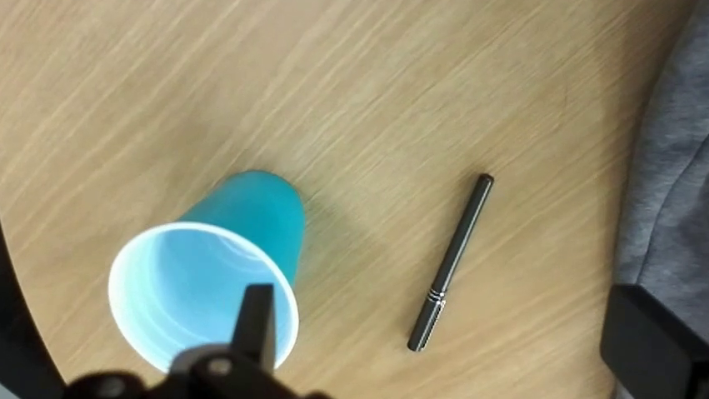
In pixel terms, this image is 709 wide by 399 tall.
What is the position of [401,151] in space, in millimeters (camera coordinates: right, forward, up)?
(28, 376, 29)

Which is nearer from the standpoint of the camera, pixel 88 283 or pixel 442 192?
pixel 442 192

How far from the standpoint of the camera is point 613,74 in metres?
0.348

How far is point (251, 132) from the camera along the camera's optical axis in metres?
0.381

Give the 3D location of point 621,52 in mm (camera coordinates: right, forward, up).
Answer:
(143, 343, 78)

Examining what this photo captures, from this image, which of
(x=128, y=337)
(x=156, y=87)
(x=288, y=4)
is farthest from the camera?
(x=156, y=87)

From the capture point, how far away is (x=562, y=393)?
1.421 feet

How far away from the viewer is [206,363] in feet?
0.369

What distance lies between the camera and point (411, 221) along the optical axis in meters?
0.392

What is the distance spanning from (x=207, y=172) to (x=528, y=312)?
0.755 ft

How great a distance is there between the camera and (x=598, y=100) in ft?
1.161

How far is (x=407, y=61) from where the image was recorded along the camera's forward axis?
1.167ft

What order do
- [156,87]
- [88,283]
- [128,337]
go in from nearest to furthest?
[128,337] < [156,87] < [88,283]

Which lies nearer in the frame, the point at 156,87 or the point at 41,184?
the point at 156,87

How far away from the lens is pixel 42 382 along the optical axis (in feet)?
4.601

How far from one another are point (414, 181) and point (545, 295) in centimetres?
11.6

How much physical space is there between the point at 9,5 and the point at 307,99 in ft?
0.613

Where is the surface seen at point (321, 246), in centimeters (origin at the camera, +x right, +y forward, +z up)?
(-2.2, 40.5, -3.1)

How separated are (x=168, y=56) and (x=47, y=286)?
0.669ft

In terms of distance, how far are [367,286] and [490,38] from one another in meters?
0.175

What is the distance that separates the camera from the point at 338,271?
1.348 feet

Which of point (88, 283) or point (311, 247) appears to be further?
point (88, 283)

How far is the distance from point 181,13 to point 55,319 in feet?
0.835
